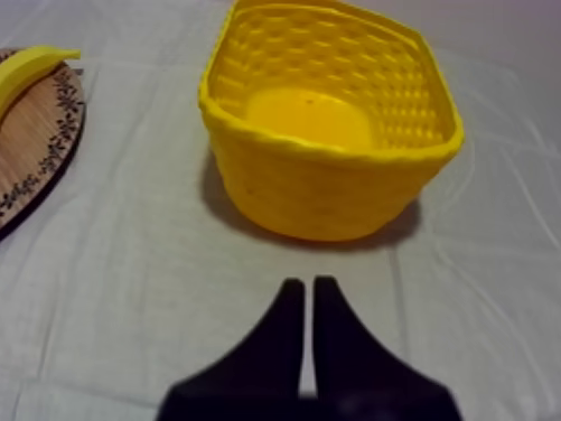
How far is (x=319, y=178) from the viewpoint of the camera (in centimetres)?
25.7

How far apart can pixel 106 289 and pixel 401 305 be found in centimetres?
21.0

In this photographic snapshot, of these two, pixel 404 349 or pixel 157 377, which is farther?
pixel 404 349

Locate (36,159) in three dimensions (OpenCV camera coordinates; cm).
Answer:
(-20.7, -4.2, 32.4)

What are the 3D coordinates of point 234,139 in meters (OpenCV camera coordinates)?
(-0.027, -0.041, 0.249)

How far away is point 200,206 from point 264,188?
7.8cm

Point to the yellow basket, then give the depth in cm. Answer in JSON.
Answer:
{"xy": [324, 196], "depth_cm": 27.3}

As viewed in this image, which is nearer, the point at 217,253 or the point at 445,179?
the point at 217,253

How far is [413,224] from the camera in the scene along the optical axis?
1.180ft

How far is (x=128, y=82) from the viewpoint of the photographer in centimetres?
42.3

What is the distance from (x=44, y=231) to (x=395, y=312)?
10.59 inches

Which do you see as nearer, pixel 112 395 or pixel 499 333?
pixel 112 395

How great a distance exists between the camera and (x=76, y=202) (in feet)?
1.042

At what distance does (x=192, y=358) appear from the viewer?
10.08 inches

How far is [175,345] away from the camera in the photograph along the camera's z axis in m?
0.260

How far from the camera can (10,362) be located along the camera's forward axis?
228 mm

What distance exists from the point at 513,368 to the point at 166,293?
260 mm

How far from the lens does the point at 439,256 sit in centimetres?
34.1
